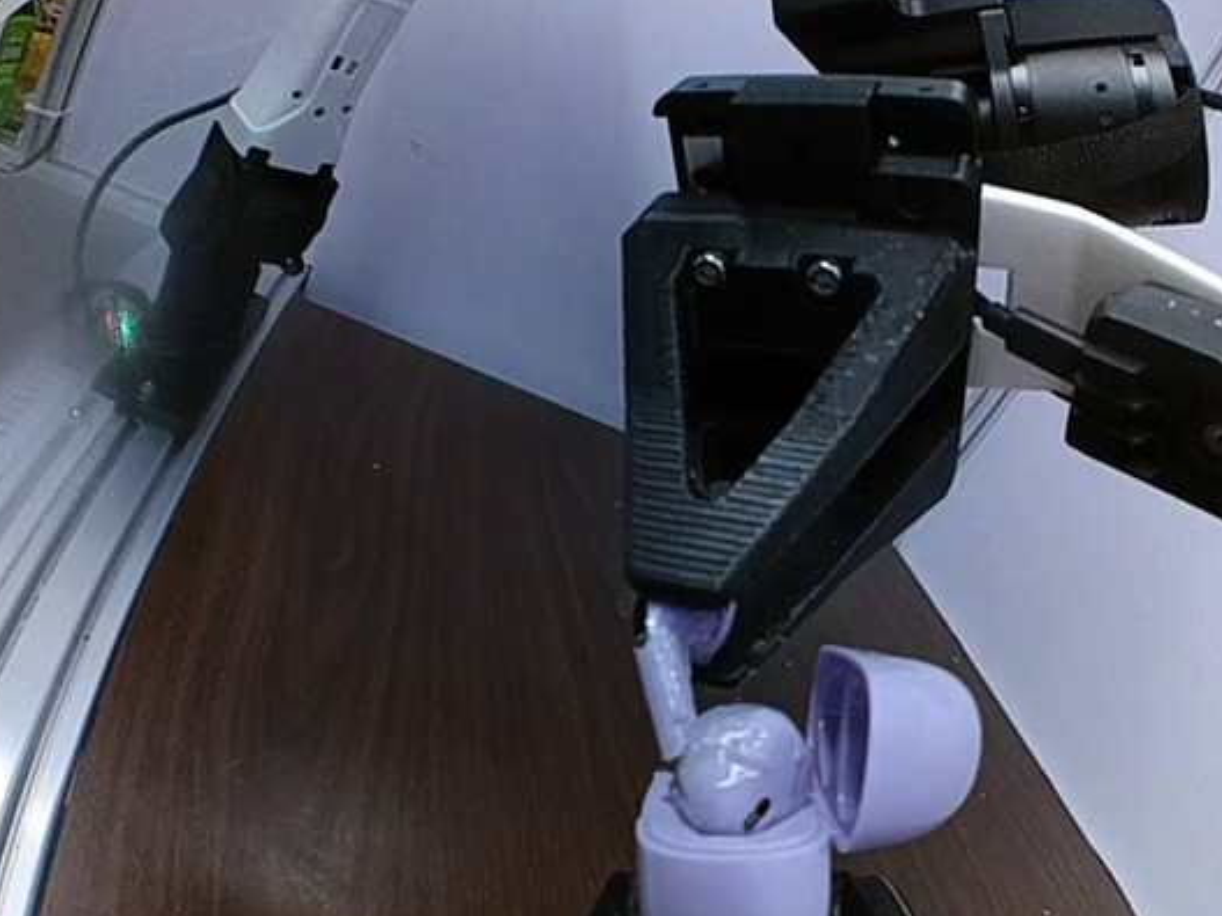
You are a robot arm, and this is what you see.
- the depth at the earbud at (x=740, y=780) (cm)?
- That's 7 cm.
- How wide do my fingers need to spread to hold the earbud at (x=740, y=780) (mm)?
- Best guess: 14 mm.
